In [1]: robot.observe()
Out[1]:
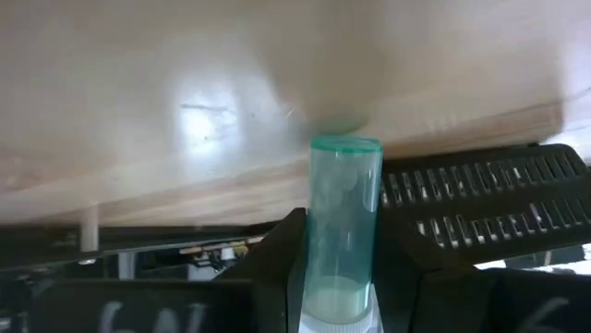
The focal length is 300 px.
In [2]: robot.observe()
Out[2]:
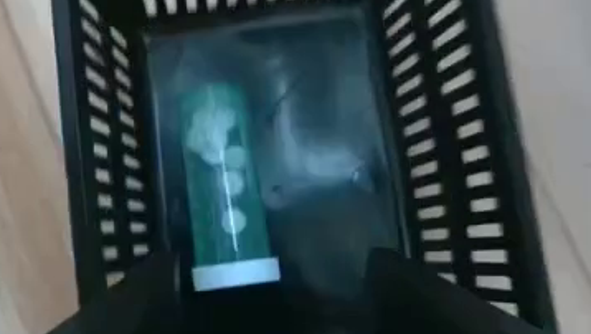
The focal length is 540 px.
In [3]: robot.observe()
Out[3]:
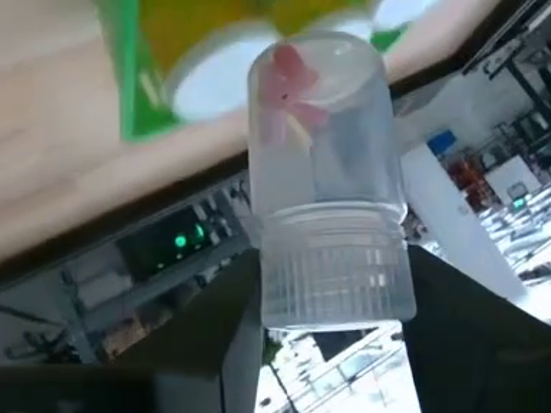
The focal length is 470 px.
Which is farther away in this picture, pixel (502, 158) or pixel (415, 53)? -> pixel (502, 158)
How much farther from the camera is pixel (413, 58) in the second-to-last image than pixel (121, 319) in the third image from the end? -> 142 mm
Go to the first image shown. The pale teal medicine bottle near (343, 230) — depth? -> 83 mm
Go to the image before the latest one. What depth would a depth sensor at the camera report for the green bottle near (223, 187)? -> 167 mm
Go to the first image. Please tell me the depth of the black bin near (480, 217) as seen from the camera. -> 143 mm
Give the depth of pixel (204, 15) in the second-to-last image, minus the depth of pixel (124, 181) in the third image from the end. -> 60 mm
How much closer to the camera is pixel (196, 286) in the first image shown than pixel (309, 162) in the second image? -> 151 mm
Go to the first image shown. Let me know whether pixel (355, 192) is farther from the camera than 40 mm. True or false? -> true
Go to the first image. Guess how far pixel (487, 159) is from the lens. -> 160 mm
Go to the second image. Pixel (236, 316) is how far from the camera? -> 176 mm
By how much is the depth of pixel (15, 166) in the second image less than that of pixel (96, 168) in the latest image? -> 169 mm
